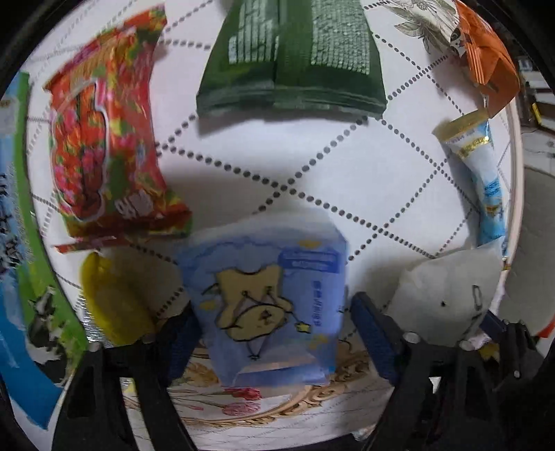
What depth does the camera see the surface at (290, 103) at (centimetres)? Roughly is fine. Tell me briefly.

Somewhere near 7 cm.

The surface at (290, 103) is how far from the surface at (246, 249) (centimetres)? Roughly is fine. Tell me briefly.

6 cm or so.

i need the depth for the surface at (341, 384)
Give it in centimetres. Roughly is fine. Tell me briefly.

I'd estimate 15 cm.

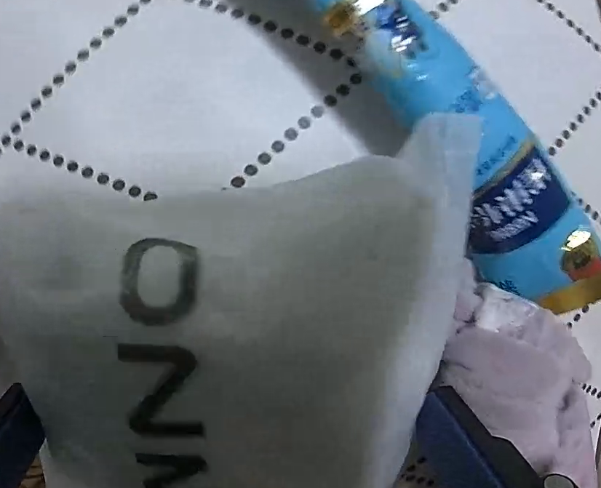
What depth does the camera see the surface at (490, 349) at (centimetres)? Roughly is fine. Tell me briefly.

Somewhere near 10 cm.

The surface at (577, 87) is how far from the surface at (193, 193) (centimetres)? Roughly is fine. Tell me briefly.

11 cm or so.

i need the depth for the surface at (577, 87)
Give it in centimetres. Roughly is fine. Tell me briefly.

I'd estimate 11 cm.

